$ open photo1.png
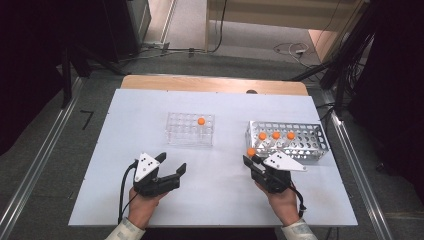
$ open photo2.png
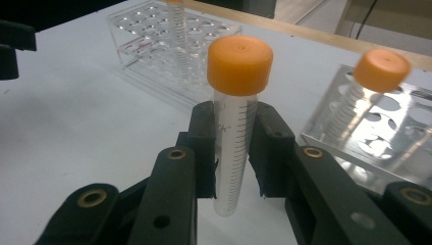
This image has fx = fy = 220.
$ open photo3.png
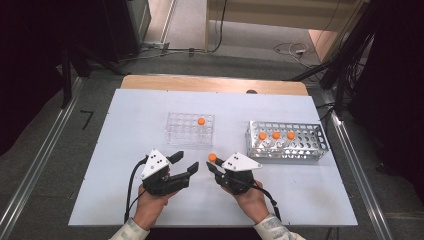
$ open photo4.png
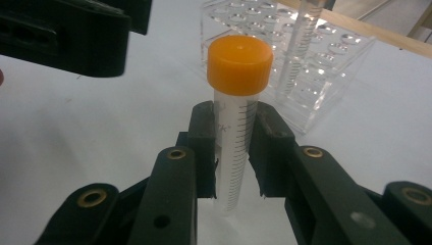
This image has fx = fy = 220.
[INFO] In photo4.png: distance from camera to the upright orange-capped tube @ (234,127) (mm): 75
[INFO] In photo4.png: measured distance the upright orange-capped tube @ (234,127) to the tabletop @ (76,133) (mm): 192
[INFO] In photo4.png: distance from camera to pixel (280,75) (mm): 206
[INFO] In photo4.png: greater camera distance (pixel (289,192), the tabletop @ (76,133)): tabletop @ (76,133)
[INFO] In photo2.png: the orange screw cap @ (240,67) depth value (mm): 56
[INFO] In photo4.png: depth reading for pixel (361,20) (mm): 1919
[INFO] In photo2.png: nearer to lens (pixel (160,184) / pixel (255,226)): pixel (160,184)
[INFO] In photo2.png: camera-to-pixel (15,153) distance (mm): 219
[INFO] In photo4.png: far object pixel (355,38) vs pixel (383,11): pixel (383,11)
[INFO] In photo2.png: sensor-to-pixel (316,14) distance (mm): 2247
